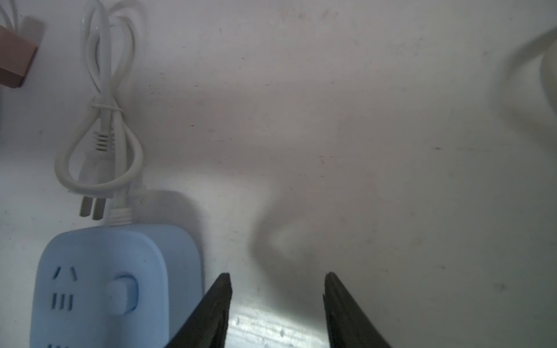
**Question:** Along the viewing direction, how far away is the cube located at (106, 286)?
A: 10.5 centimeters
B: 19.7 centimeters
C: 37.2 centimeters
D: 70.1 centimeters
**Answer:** A

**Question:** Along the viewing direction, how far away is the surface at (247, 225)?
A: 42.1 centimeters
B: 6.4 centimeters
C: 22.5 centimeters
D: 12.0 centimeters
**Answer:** D

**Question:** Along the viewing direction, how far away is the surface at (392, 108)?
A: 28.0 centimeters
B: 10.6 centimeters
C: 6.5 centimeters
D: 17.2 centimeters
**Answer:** B

